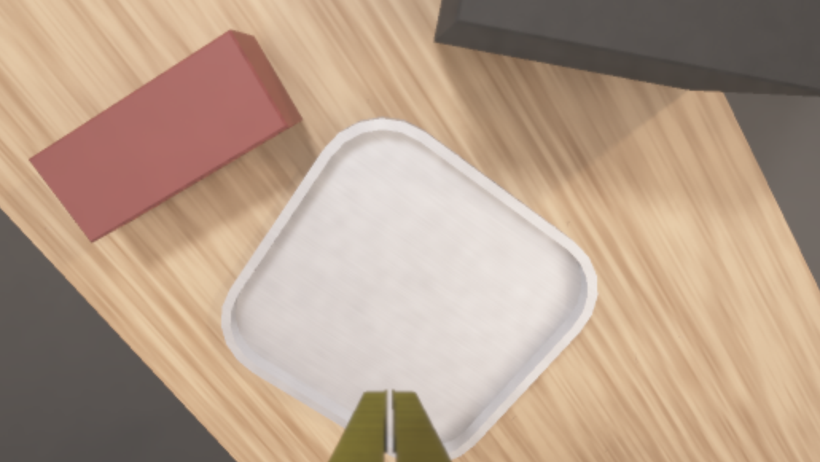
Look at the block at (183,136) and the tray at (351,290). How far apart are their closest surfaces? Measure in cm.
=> Around 1.5 cm
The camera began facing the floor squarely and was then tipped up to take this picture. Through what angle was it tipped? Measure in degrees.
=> Around 16°
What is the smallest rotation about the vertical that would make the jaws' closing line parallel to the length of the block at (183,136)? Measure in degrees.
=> Around 29°
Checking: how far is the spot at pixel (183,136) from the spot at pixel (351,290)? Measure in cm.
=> Around 10.0 cm
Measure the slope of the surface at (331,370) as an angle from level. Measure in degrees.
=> Around 0°
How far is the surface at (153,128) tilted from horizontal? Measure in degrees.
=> Around 0°
